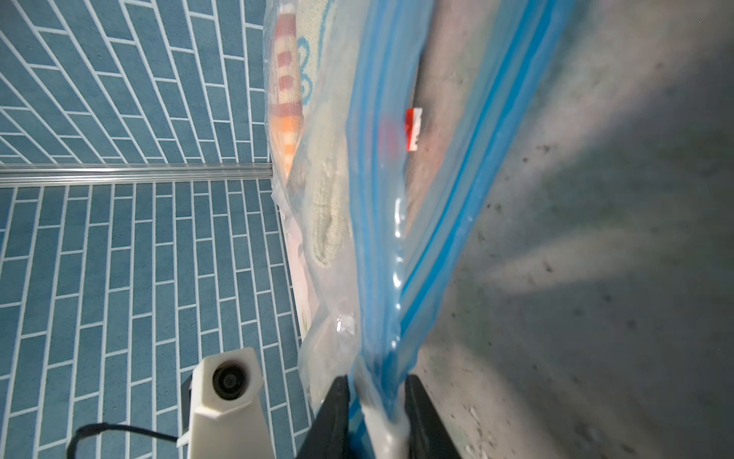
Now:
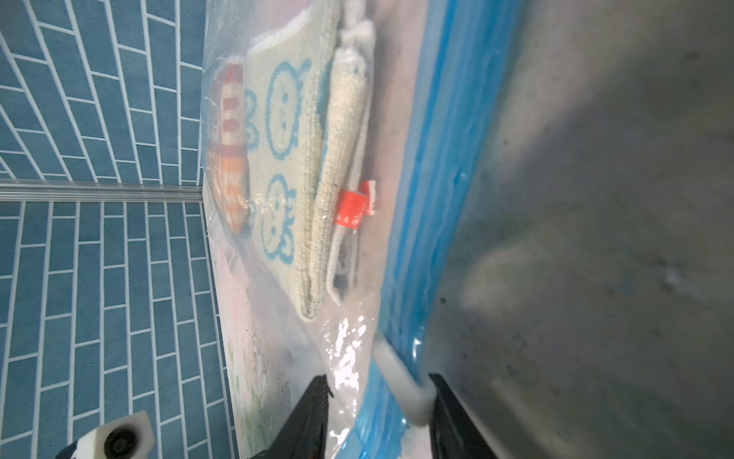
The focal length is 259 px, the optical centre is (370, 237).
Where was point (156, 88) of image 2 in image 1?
[226, 58]
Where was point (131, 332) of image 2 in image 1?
[219, 299]
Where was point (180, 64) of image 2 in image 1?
[245, 26]
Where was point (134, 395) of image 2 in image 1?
[225, 355]
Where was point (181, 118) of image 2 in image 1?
[250, 89]
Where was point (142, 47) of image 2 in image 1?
[210, 11]
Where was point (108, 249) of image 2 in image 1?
[198, 224]
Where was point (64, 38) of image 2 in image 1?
[144, 13]
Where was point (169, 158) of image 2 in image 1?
[243, 135]
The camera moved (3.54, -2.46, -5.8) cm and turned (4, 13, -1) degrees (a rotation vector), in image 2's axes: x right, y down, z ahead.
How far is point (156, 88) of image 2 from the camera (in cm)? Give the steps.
Match in image 1: (226, 58)
Lens distortion: small, but non-square pixels can throw off triangulation
Depth ~ 49.7 cm
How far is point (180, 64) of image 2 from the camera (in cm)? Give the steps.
Match in image 1: (245, 26)
Lens distortion: small, but non-square pixels can throw off triangulation
Depth ~ 47.6 cm
